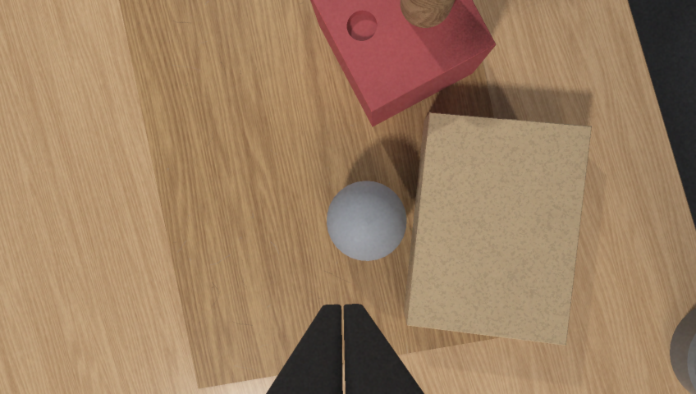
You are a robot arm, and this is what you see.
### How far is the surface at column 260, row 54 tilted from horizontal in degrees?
0 degrees.

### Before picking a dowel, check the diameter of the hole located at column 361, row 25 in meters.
0.022m.

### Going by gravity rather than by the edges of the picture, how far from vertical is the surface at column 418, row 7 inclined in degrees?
0 degrees.

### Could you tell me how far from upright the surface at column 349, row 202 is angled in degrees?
51 degrees.

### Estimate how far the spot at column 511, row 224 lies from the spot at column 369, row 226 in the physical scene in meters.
0.112m.

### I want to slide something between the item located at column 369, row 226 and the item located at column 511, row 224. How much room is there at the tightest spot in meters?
0.009m.

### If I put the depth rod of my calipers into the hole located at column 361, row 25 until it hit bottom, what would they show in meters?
0.005m.

